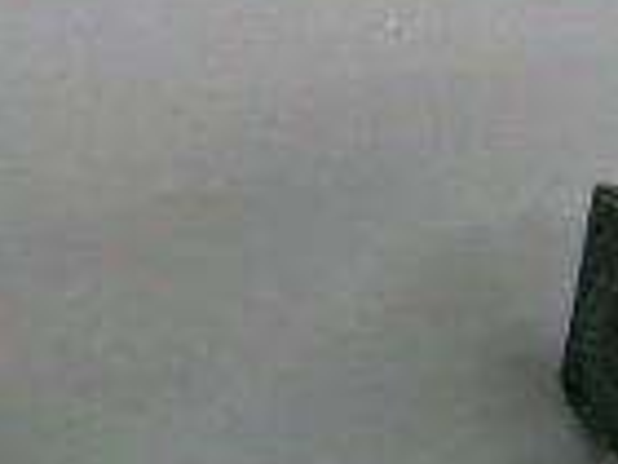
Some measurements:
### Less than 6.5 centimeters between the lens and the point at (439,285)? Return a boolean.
false

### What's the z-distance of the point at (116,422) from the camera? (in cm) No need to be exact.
roughly 11 centimeters

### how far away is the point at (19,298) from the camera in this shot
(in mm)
roughly 109 millimeters

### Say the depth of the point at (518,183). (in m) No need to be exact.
roughly 0.13 meters

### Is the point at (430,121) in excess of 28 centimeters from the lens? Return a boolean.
false

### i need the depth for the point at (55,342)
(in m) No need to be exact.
roughly 0.11 meters

